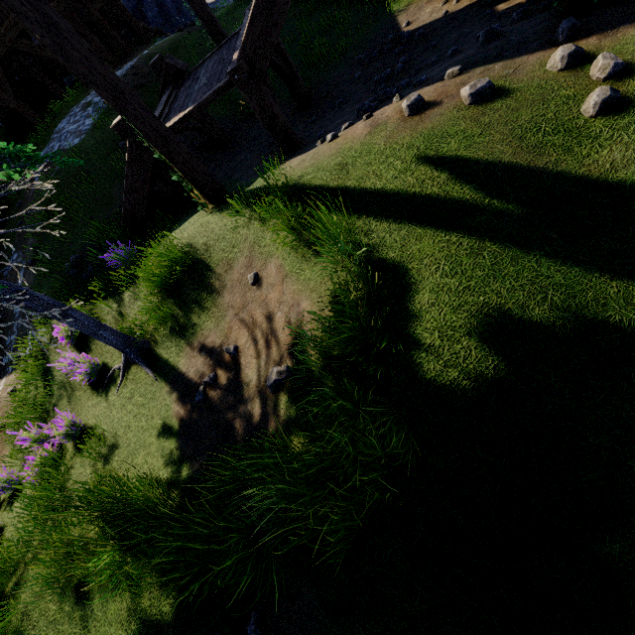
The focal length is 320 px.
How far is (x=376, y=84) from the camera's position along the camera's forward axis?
7.23 m

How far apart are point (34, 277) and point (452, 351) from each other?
12.5 meters

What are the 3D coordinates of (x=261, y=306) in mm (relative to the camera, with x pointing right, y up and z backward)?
(-847, 172, -4797)

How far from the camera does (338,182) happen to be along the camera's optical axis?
439 centimetres

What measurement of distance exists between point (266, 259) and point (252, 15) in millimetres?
3892

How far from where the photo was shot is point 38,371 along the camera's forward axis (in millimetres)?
7922

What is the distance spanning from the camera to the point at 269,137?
896 centimetres

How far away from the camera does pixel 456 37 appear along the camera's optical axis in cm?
654

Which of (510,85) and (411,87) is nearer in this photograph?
(510,85)

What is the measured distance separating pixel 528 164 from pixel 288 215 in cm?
283

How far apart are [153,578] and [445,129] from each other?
20.5 feet

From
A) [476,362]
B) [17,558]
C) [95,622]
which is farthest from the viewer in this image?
[17,558]

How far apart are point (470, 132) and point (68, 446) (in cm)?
859

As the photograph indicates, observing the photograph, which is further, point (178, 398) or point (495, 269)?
point (178, 398)

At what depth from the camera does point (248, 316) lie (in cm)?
497

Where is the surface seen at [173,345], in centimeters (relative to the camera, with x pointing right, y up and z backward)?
(-265, -52, -584)

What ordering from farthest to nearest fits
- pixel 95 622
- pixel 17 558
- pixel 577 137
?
pixel 17 558, pixel 95 622, pixel 577 137

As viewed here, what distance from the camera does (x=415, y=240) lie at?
11.4ft

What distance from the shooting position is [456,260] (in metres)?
3.20

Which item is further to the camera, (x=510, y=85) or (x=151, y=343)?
(x=151, y=343)

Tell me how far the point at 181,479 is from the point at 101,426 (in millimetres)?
3018

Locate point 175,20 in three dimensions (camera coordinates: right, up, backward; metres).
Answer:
(-12.76, 26.63, -28.45)

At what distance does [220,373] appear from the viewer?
16.2 feet
